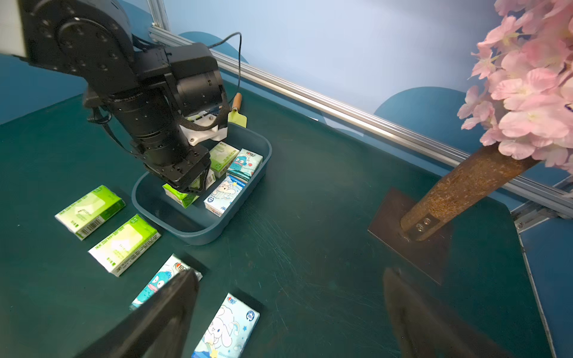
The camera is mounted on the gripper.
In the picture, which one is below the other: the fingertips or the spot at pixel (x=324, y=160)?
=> The fingertips appear below the spot at pixel (x=324, y=160) in the picture.
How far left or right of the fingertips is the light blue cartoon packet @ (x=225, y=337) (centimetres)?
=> 8.0 cm to the left.
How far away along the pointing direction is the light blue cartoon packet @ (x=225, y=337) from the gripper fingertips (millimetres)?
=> About 79 mm.
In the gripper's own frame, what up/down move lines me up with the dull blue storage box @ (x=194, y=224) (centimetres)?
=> Go 16.2 cm down.
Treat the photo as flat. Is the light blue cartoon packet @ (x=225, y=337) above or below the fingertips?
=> In the photo, the light blue cartoon packet @ (x=225, y=337) is below the fingertips.
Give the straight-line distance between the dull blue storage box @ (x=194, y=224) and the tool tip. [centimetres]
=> It's 32.6 cm.
